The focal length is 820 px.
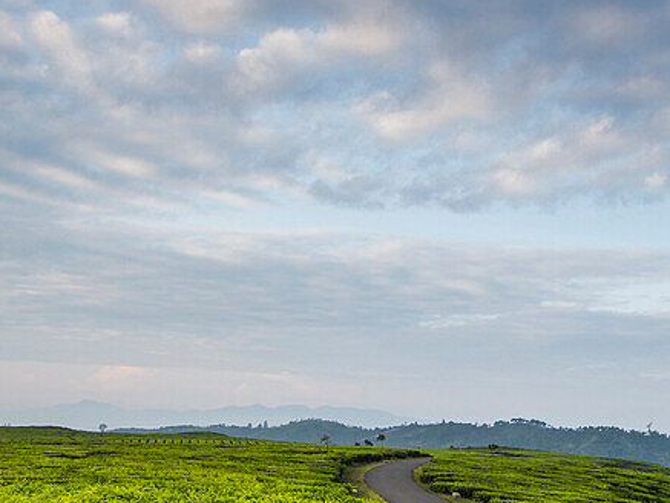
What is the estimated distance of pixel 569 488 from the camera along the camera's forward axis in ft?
133

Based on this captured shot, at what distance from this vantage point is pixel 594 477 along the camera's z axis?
52.1 meters

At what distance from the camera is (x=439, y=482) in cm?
4330

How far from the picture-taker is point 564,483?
1736 inches

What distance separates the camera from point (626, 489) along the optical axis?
47208mm

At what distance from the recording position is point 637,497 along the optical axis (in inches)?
1688

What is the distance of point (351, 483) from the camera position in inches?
1616
